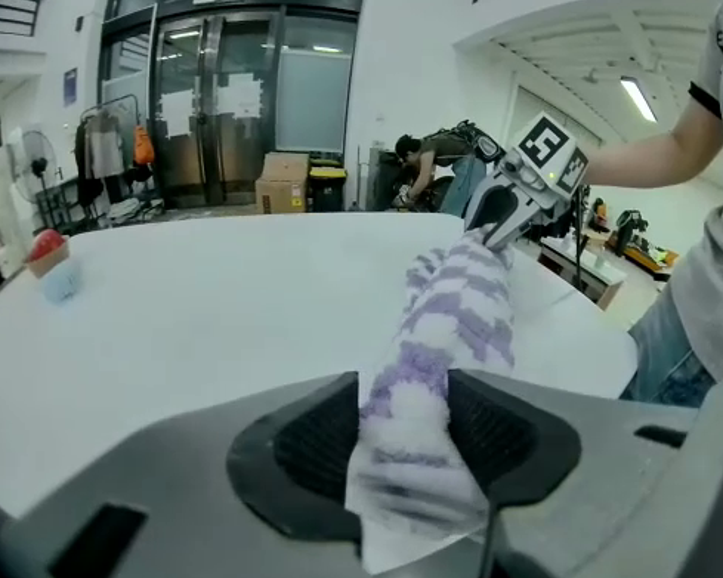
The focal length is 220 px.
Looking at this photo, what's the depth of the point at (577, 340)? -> Looks like 23.4 cm.
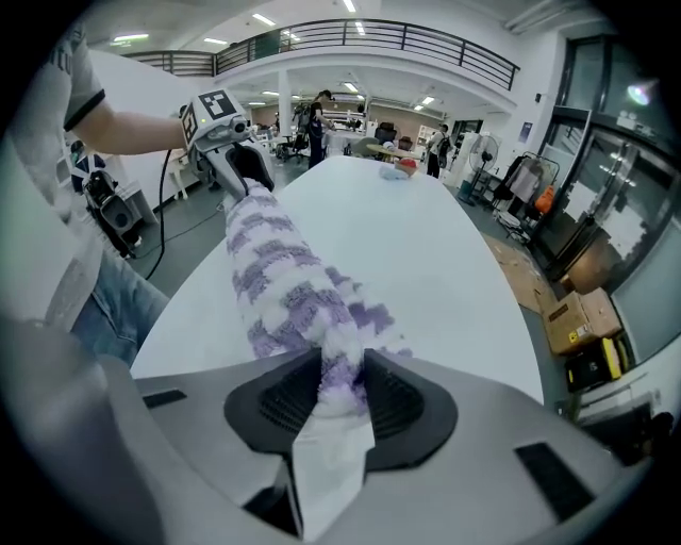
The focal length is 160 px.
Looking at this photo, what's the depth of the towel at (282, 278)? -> Looks like 12.6 cm.
